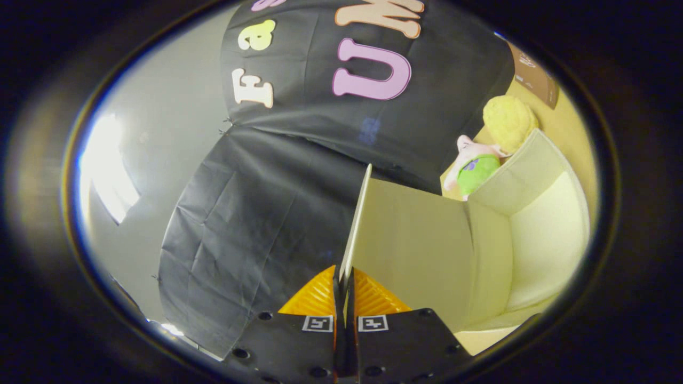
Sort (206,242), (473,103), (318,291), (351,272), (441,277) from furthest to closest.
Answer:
1. (206,242)
2. (473,103)
3. (441,277)
4. (351,272)
5. (318,291)

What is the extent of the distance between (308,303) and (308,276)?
2.119 ft

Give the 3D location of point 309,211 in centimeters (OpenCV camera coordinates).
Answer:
(-16.1, 6.5, 76.4)

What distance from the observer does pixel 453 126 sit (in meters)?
0.565

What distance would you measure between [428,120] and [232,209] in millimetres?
1001

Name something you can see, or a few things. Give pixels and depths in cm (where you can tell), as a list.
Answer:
- soft toy [480, 160]: 31.9 cm
- storage box lid [411, 240]
- black cloth wall [256, 213]: 73.7 cm

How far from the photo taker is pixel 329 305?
83 mm

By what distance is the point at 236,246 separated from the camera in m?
0.658

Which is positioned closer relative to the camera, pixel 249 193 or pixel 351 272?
pixel 351 272

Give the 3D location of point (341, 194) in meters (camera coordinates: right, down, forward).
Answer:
(-0.018, -0.023, 0.817)

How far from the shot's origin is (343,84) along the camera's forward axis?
1.916 feet

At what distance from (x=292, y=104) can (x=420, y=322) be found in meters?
0.988

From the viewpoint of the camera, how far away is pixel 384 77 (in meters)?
0.503

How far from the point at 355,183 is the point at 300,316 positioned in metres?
0.800

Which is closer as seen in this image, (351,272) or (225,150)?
(351,272)

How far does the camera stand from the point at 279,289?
1.968 feet

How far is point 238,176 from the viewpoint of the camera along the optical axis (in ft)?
2.666

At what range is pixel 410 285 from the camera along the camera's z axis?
0.562 feet
